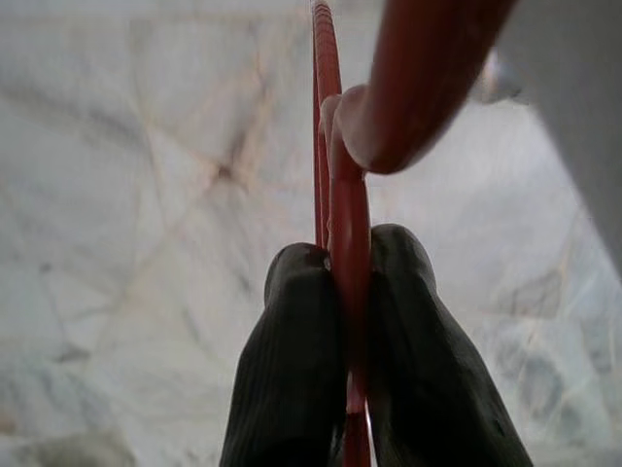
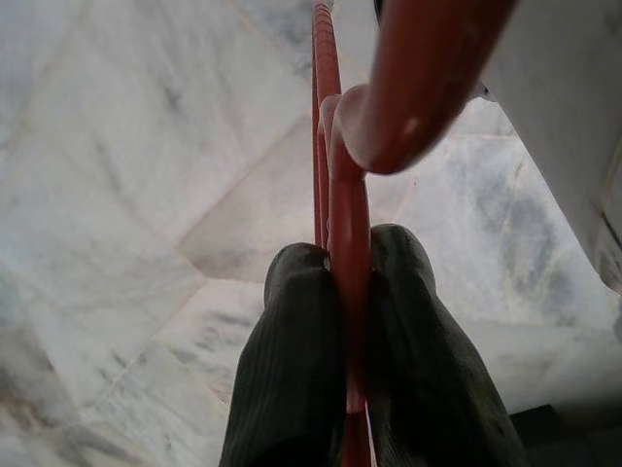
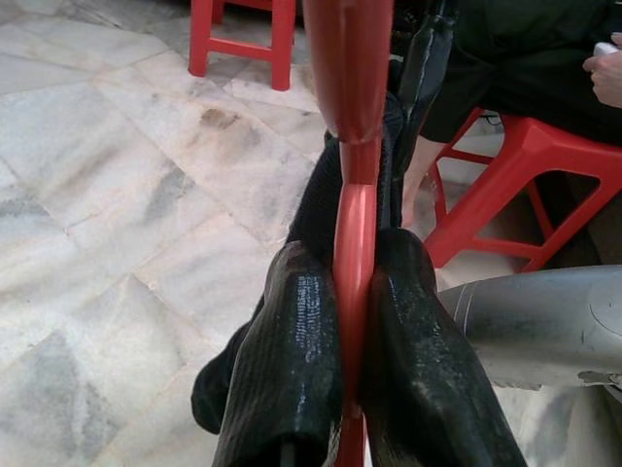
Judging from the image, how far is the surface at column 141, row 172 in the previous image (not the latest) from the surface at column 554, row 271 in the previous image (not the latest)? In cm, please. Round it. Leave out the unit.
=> 73
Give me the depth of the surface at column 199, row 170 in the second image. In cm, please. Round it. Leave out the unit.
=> 65
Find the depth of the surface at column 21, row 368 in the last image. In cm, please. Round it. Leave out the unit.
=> 73
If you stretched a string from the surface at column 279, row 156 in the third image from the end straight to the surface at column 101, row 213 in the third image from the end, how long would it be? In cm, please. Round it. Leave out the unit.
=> 39
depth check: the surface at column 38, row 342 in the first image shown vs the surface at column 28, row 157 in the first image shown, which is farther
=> surface at column 38, row 342 in the first image shown
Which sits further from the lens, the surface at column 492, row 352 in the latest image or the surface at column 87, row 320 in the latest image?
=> surface at column 87, row 320 in the latest image
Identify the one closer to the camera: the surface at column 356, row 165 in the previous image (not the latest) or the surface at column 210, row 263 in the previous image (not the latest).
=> surface at column 356, row 165 in the previous image (not the latest)
